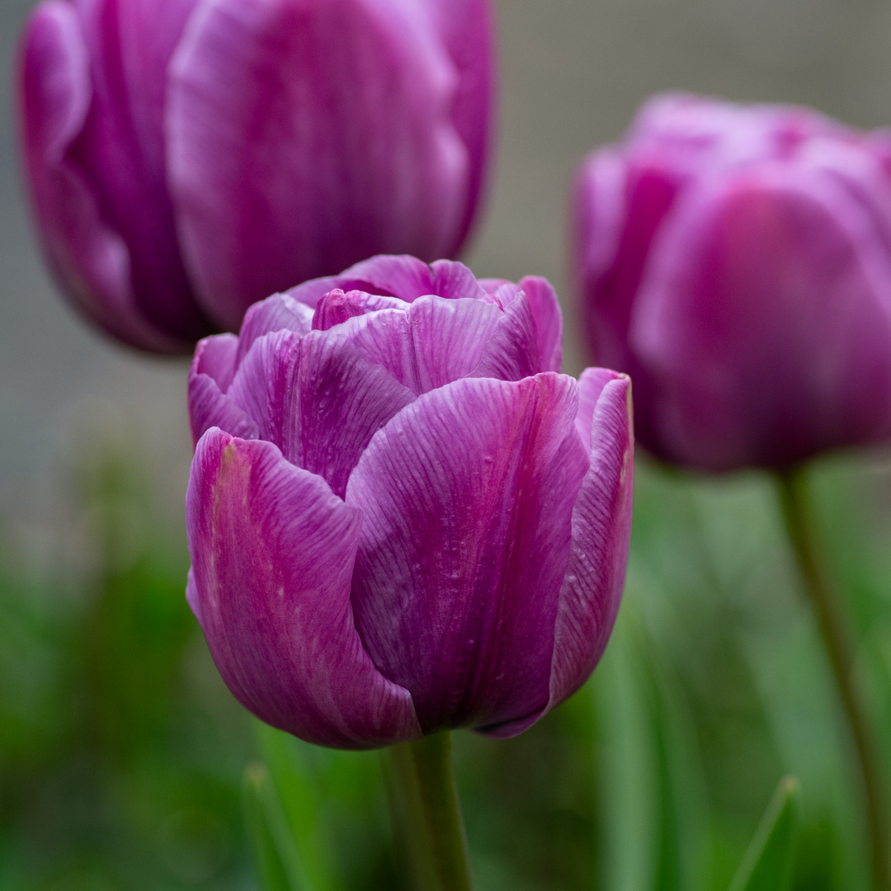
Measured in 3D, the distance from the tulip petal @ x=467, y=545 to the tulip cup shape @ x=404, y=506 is 0.9 cm.
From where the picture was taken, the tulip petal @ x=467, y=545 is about 21.9 cm away.
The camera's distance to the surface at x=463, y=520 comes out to 21.8 cm.
